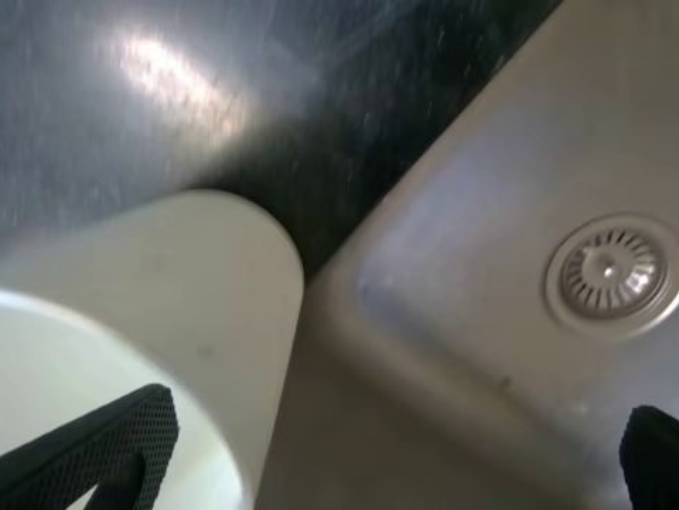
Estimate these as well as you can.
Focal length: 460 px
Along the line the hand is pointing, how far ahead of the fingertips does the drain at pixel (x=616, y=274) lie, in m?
0.079

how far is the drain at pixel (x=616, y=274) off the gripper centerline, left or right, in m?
0.078 to the right

